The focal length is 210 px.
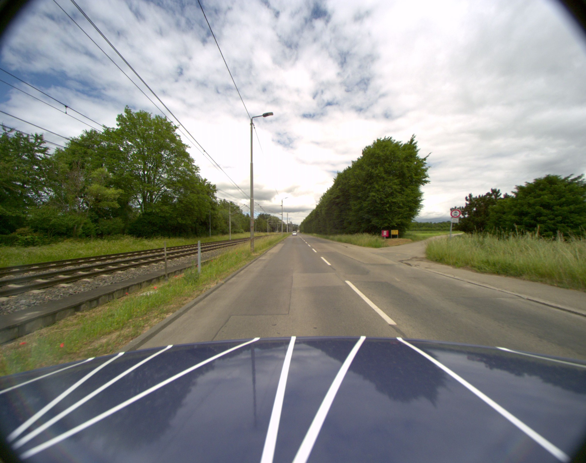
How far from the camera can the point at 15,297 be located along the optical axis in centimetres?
529

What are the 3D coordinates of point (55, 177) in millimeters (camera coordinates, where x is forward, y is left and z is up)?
(19882, 23108, 5400)

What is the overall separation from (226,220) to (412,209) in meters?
51.1

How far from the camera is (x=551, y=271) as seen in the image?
589 cm

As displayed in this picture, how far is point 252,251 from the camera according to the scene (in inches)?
510

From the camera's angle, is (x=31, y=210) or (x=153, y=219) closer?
(x=31, y=210)

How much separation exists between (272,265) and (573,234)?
16.5m

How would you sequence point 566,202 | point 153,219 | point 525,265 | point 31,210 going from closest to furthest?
1. point 525,265
2. point 566,202
3. point 31,210
4. point 153,219

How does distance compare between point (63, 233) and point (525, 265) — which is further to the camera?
point (63, 233)

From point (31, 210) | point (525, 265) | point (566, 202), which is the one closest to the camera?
point (525, 265)

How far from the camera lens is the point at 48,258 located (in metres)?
12.8

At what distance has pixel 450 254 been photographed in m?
9.82

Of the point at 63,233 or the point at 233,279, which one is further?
the point at 63,233

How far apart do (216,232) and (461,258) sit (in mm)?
51914

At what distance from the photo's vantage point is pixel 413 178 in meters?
23.8

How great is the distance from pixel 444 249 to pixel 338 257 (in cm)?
538

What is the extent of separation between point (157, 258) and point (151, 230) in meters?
20.4

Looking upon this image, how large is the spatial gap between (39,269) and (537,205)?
87.7ft

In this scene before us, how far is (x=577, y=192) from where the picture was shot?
1126cm

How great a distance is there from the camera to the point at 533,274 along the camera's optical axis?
6219 millimetres

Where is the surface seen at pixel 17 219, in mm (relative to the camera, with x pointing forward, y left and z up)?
(17169, 23117, 1195)

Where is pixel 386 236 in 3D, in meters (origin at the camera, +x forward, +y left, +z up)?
(25.43, -11.44, -0.33)

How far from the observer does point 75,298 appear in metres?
5.71
